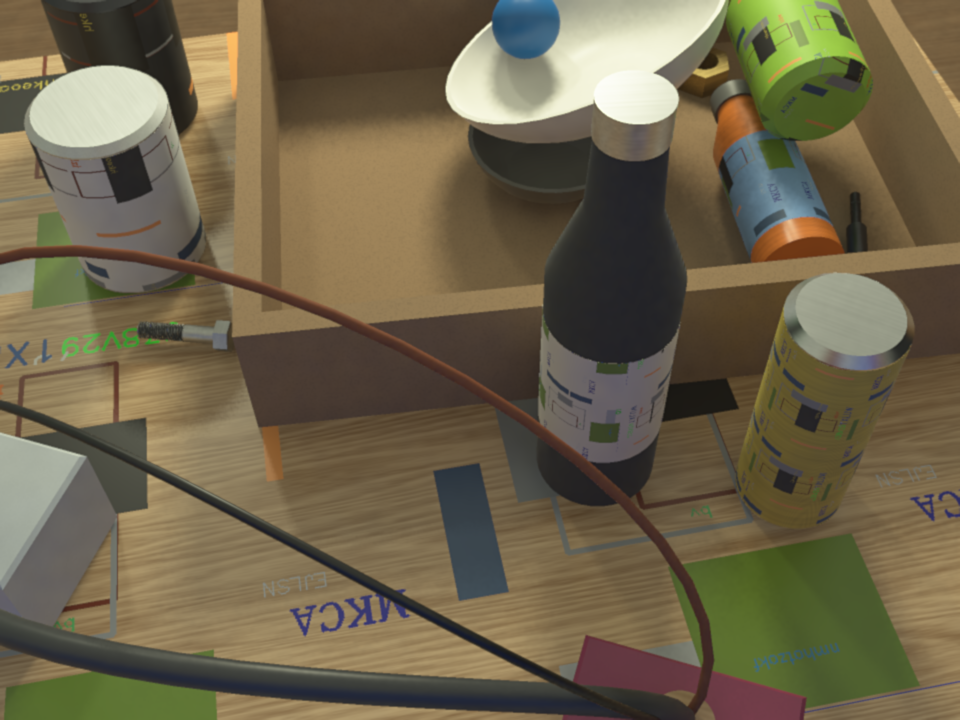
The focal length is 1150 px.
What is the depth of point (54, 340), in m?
0.64
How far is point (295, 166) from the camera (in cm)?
72.6
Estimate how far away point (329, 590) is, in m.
0.54
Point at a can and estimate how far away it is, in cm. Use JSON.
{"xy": [117, 173], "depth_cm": 59.1}
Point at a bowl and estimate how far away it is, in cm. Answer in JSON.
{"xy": [579, 65], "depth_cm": 72.2}
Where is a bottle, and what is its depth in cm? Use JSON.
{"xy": [613, 298], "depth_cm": 45.6}
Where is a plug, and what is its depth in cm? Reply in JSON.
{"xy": [856, 227], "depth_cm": 66.9}
